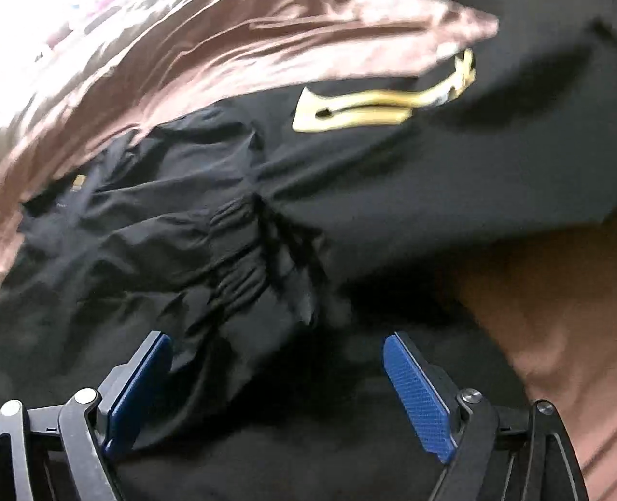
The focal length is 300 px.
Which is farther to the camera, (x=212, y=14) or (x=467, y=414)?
(x=212, y=14)

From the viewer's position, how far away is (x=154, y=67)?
1.327 feet

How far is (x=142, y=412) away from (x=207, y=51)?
19.97 inches

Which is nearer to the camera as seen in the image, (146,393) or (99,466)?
(99,466)

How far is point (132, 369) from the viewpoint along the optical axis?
77 mm

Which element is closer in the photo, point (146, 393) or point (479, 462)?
point (479, 462)

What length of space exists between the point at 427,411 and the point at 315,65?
14.09 inches

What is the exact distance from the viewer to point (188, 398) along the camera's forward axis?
0.148 metres

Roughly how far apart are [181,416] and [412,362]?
13.1 cm

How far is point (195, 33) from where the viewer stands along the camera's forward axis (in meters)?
0.394

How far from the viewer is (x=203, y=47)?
39.5 cm

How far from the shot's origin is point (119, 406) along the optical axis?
0.200ft

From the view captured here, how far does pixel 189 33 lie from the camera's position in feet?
1.286

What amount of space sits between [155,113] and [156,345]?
0.404 metres

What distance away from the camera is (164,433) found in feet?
0.463

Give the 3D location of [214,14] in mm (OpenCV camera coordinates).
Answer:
(-150, -410, 384)

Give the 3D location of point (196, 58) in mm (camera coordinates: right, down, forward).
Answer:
(-176, -319, 398)

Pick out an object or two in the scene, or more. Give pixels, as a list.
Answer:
- yellow emblem (376, 106)
